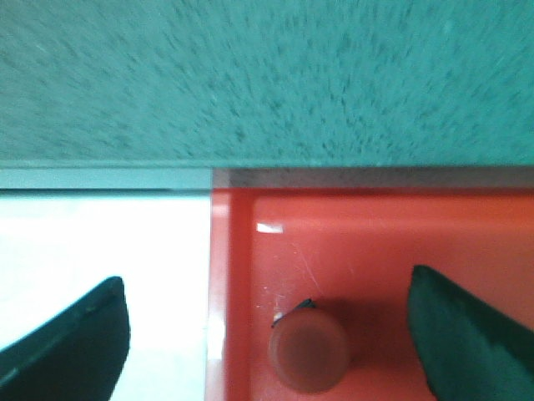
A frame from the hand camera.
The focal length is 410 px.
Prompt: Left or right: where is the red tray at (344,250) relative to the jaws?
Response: right

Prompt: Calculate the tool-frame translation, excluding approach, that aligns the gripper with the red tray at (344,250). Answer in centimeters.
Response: right: 5.0 centimetres, then down: 6.3 centimetres

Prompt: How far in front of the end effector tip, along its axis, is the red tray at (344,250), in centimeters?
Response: approx. 14.7 centimetres

